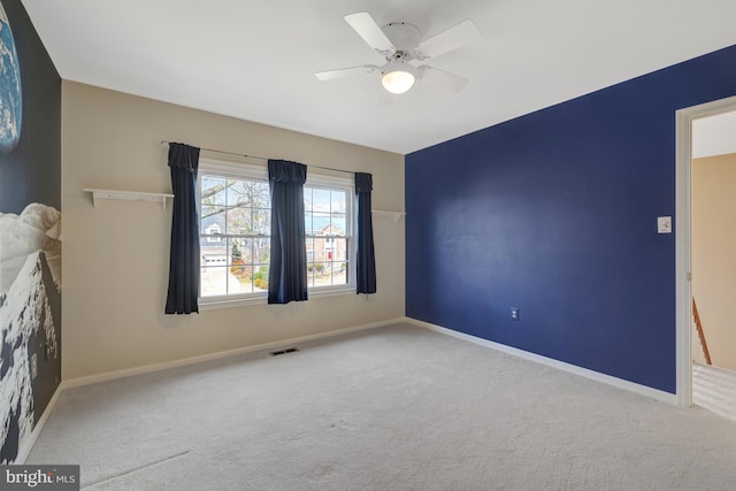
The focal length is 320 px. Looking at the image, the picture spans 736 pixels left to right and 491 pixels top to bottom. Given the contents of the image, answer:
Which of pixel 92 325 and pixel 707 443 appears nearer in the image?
pixel 707 443

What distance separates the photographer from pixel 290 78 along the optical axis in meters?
2.66

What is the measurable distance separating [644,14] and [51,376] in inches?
179

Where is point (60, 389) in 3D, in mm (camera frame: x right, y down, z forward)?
(-2458, 1149, 2590)

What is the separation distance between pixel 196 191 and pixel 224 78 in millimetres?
1137

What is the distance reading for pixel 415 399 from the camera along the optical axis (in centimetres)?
249

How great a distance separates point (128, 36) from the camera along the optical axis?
212 centimetres

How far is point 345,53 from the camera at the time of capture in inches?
90.5

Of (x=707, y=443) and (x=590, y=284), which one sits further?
(x=590, y=284)

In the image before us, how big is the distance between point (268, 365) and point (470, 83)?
3.17m

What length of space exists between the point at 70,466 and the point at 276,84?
2.86 metres

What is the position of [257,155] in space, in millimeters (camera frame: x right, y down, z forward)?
(-1238, -1001, 3615)

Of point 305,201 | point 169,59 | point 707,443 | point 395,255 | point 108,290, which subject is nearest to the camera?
point 707,443

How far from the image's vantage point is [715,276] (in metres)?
4.49

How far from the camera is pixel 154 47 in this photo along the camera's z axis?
2248mm

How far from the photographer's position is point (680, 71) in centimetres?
239

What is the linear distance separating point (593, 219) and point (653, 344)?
1.09 m

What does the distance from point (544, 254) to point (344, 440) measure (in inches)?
101

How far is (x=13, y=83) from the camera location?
167 centimetres

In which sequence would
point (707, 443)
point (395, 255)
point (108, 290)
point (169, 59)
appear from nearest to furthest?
1. point (707, 443)
2. point (169, 59)
3. point (108, 290)
4. point (395, 255)

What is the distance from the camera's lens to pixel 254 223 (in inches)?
145

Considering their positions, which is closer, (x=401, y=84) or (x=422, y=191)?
(x=401, y=84)

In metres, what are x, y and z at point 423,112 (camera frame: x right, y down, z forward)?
(0.57, -1.37, 3.33)
